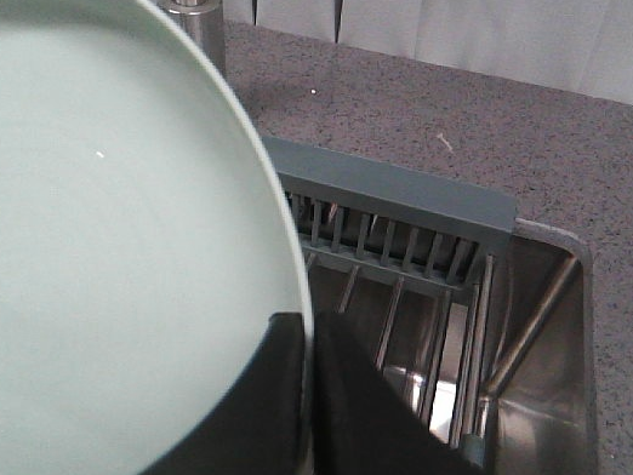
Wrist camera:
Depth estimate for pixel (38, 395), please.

15.6 cm

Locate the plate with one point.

(81, 250)

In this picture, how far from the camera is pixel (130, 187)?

14.5 cm

